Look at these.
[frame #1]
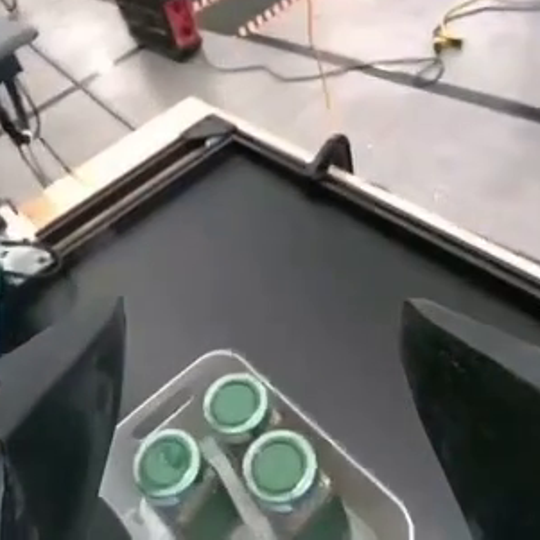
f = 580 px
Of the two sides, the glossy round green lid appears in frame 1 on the left.
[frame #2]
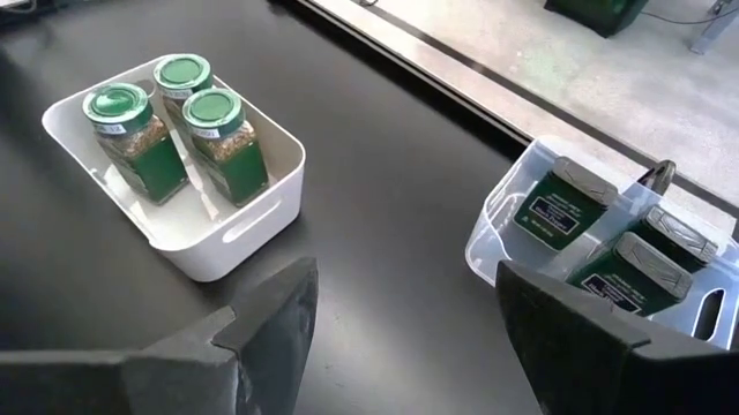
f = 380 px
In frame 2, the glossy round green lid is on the left.
